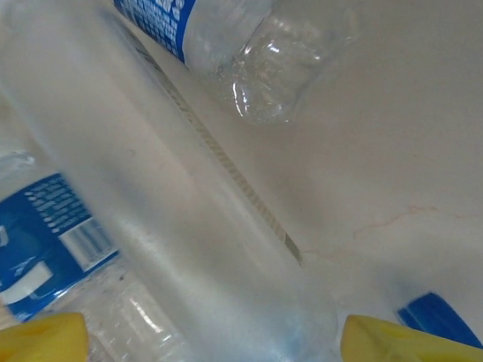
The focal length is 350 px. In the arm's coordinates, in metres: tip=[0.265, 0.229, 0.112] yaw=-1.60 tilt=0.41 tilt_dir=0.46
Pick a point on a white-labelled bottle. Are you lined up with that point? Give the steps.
White-labelled bottle: pixel (93, 101)
Where the gripper would land: (234, 285)
Error right in the image ~ -0.055 m
Error up in the image ~ 0.069 m
Image right, in the arm's axes = (cos(yaw), sin(yaw)) = (cos(-1.60), sin(-1.60)) = (-0.029, -1.000)
Image up, in the arm's axes = (-sin(yaw), cos(yaw)) = (1.000, -0.029)
Move = error right * image right + error up * image up = -0.055 * (-0.029, -1.000) + 0.069 * (1.000, -0.029) = (0.071, 0.053) m
New position = tip + move = (0.265, 0.229) + (0.071, 0.053) = (0.336, 0.282) m
Length of the move = sqrt(0.071**2 + 0.053**2) = 0.089 m
Lined up (within 0.02 m)? 0.089 >= 0.02, so no
